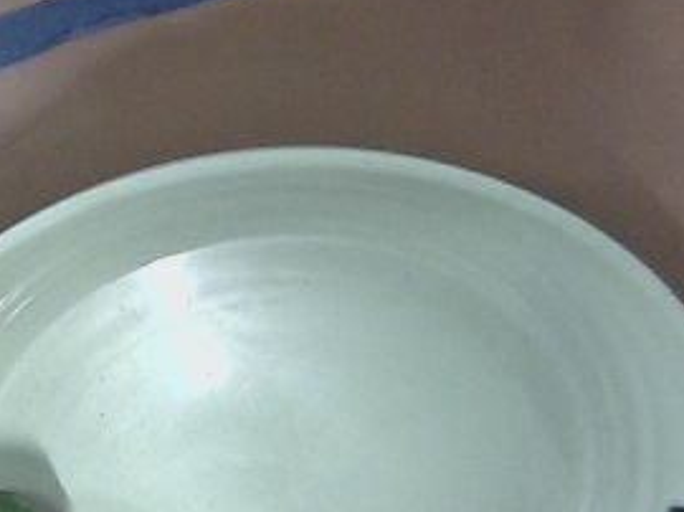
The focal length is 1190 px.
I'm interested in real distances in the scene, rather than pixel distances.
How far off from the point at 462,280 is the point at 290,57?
56 mm

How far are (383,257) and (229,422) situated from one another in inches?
2.09

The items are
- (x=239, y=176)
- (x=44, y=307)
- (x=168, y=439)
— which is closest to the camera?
(x=239, y=176)

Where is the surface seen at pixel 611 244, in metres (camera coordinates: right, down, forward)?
(0.049, -0.002, 0.223)

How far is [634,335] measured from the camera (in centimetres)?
24.3

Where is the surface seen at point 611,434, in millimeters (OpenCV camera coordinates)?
(57, 38, 261)

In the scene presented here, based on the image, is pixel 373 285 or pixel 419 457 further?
pixel 419 457

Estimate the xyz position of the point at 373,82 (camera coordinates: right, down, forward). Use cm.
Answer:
(0.6, -3.3, 22.7)

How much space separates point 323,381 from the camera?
0.829 ft

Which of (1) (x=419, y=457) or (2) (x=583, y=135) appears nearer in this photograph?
(2) (x=583, y=135)

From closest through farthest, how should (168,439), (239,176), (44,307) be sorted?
(239,176) < (44,307) < (168,439)

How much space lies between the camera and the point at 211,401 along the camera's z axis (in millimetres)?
252

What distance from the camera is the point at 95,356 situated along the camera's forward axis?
0.24m

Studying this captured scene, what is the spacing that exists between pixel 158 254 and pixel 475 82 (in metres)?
0.07

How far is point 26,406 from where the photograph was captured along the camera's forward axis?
246mm

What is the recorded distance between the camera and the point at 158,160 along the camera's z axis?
23.0cm

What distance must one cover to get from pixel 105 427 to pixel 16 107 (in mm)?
73

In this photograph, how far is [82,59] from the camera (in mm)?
218

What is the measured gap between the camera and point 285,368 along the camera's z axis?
250 mm

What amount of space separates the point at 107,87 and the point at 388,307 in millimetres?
72

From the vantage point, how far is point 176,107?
0.22 m

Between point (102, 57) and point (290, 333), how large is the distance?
0.225ft
